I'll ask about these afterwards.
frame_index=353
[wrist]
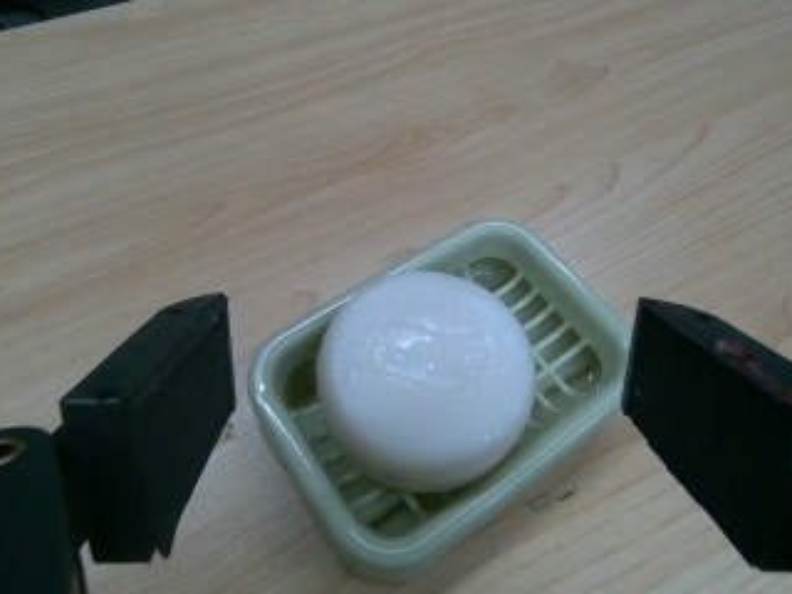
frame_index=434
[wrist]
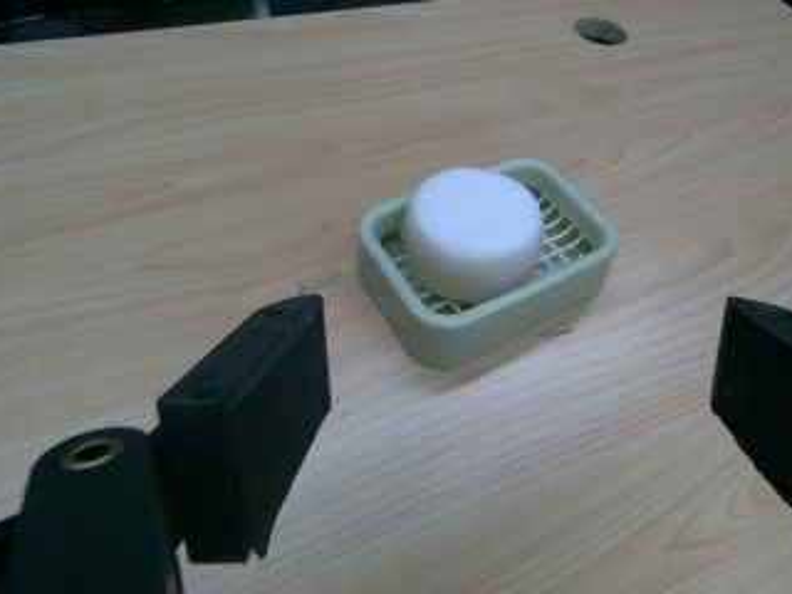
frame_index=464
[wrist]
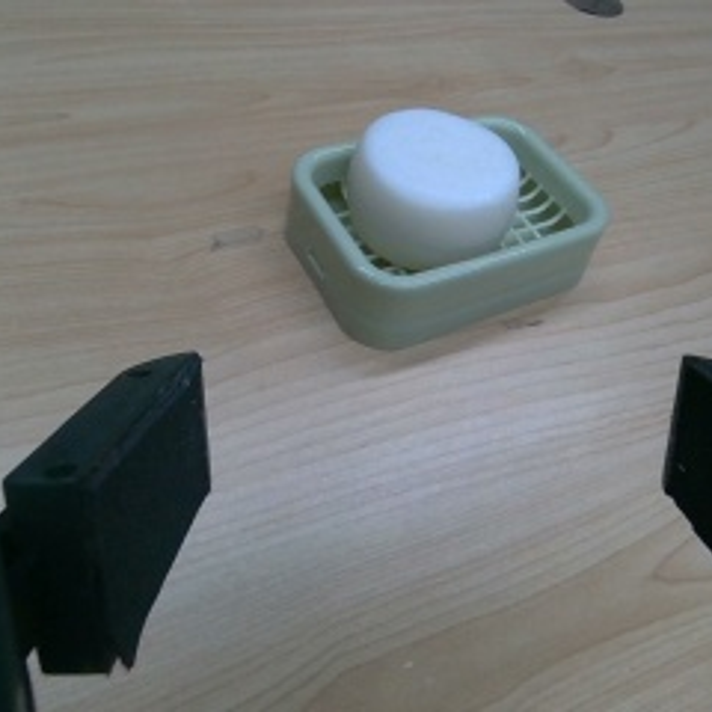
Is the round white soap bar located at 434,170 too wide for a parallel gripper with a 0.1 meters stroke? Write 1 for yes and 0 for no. 0
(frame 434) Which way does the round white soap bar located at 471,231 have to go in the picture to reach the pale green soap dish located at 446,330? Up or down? Down.
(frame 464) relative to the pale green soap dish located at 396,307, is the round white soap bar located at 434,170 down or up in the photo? Up.
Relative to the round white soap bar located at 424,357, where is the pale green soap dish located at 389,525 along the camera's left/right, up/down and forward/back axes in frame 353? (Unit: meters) Left: 0.010 meters, down: 0.050 meters, forward: 0.003 meters.
